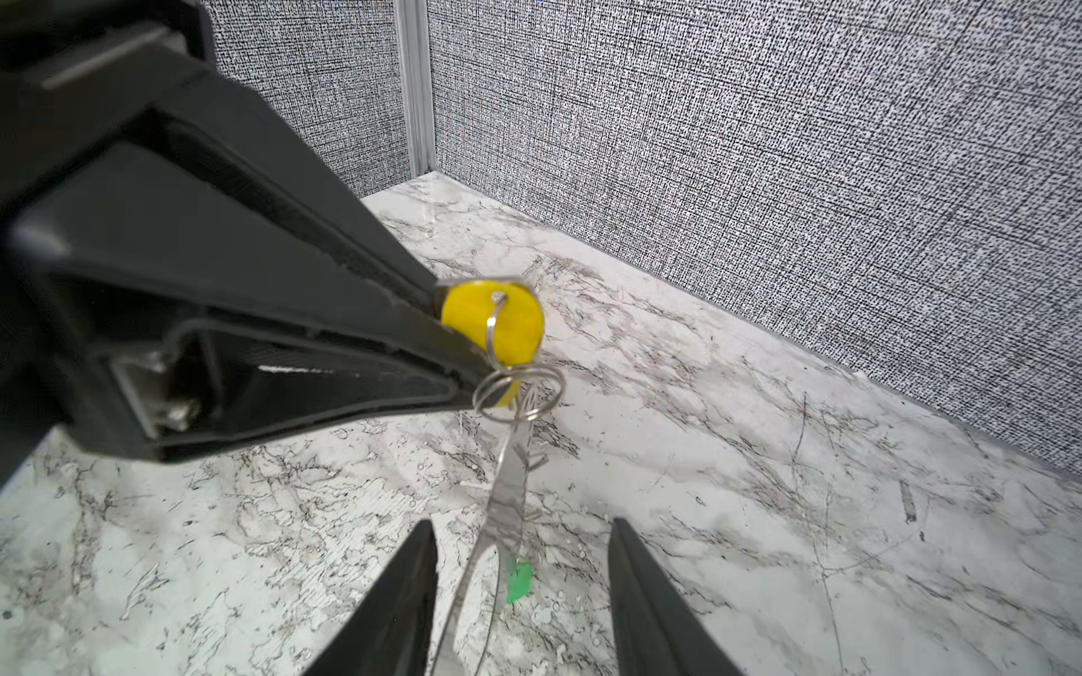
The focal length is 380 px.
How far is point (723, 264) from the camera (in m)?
0.550
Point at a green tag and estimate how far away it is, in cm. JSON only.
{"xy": [520, 581], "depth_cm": 28.3}
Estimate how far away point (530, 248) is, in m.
0.605
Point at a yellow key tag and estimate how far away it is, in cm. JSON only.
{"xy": [468, 308], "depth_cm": 8.2}
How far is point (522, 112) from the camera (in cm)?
64.1
